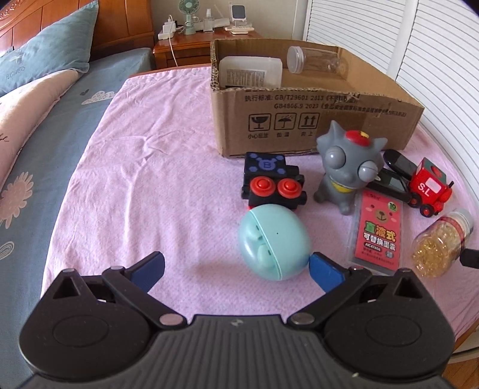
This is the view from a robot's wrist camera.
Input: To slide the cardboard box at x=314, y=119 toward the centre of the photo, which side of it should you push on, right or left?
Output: right
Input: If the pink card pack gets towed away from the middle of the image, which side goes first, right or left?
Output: right
